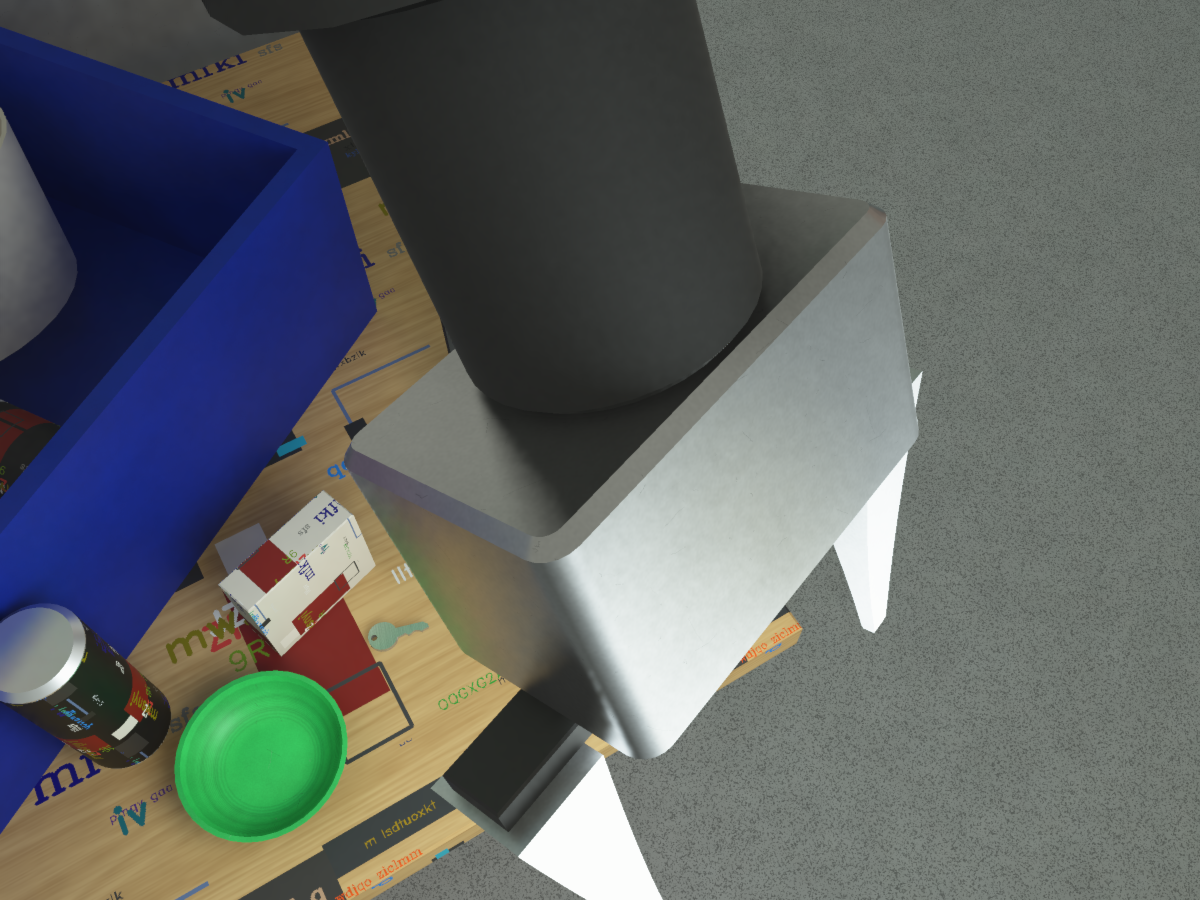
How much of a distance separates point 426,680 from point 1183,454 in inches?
48.44

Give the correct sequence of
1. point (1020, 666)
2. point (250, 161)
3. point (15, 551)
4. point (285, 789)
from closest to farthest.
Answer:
1. point (15, 551)
2. point (285, 789)
3. point (250, 161)
4. point (1020, 666)

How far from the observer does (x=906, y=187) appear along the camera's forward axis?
1.739 meters

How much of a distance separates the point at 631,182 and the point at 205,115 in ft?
2.043

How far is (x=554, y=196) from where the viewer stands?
141 mm

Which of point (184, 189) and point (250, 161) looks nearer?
point (250, 161)

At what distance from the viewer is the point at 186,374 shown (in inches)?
24.58

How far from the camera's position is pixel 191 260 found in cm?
83.9

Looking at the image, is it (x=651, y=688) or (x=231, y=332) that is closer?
(x=651, y=688)

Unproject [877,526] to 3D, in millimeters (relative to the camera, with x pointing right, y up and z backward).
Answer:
(69, -19, -267)

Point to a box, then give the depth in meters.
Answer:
(299, 572), 0.633 meters

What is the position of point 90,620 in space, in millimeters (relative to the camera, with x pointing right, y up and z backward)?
(-297, -99, -626)

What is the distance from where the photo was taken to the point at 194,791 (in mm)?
618

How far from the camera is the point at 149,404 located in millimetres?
603

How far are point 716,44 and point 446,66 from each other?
6.321 feet

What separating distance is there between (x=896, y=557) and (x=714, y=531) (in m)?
1.289

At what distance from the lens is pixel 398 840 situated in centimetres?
62.0

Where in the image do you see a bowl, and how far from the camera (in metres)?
(261, 756), 0.640 metres

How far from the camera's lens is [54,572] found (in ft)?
1.905
